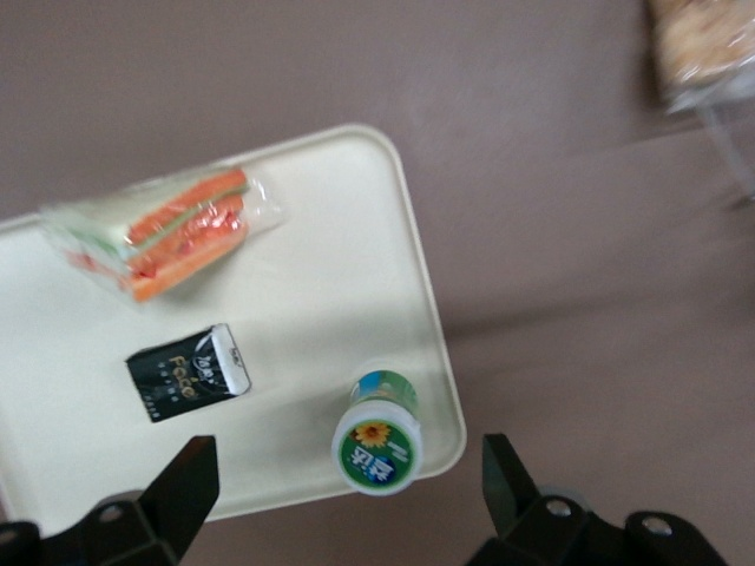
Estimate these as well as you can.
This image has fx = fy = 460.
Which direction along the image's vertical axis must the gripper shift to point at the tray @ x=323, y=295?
up
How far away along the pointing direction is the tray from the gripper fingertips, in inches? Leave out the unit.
7.6
